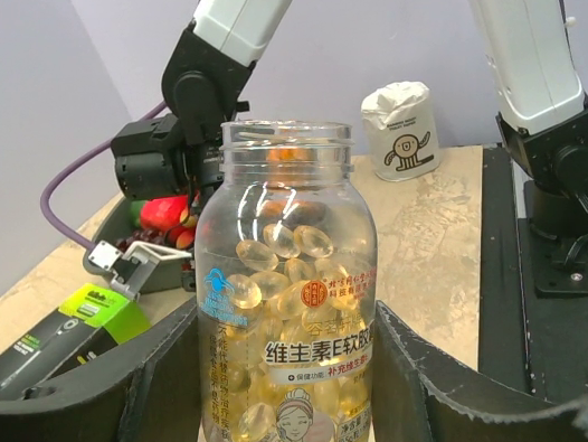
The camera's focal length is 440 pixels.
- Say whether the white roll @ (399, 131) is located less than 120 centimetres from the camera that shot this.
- Yes
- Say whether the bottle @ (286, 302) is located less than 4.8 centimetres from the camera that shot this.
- No
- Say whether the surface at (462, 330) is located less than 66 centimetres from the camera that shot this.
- Yes
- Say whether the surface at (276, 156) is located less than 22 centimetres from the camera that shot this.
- Yes
